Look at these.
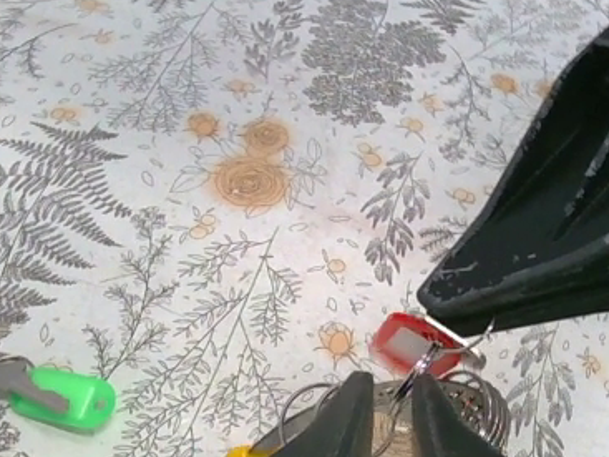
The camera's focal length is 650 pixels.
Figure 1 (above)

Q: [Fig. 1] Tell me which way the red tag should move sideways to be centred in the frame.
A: Left
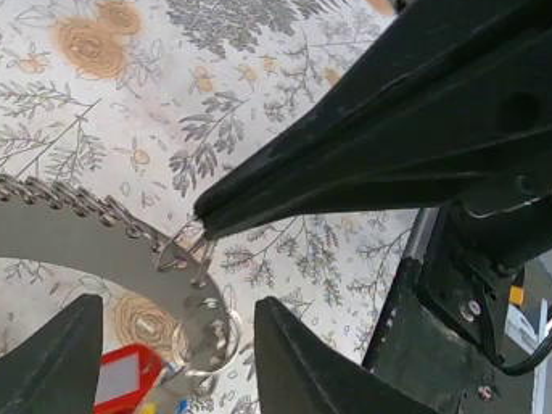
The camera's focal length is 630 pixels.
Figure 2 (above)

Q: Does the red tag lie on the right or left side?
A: Left
